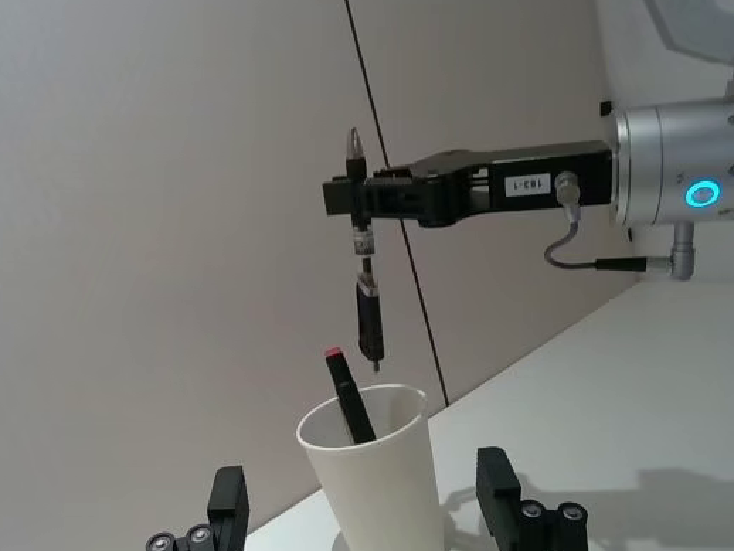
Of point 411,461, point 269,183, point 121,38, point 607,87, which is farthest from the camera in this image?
point 607,87

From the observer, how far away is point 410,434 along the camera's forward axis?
1.103 feet

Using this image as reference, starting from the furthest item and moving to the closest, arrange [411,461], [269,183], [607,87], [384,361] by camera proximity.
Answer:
[607,87], [384,361], [269,183], [411,461]

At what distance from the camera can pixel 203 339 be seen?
43.4 centimetres

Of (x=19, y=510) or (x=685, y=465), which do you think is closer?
(x=19, y=510)

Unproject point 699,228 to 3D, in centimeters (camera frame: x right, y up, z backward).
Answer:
(45.1, 6.3, -77.9)

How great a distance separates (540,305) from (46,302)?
0.540 metres

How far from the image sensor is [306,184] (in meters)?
0.485

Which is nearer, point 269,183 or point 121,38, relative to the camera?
point 121,38

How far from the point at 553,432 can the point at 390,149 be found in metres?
0.301

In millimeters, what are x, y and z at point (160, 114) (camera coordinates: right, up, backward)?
(-154, 121, -412)

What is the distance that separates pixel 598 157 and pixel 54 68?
34.7 cm

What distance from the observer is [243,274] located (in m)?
0.452

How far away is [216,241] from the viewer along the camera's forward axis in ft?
1.436

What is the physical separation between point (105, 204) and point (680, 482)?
459 millimetres

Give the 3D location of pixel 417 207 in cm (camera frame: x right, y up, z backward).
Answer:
(2.4, 3.3, -27.8)

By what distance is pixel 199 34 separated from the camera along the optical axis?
1.408ft

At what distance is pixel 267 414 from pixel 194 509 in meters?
0.093

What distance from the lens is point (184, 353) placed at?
16.71 inches

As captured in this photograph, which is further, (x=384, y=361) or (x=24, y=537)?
(x=384, y=361)

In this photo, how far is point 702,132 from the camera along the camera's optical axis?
24.9 cm

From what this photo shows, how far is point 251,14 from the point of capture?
1.496 ft

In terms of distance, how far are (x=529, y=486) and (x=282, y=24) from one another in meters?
0.428
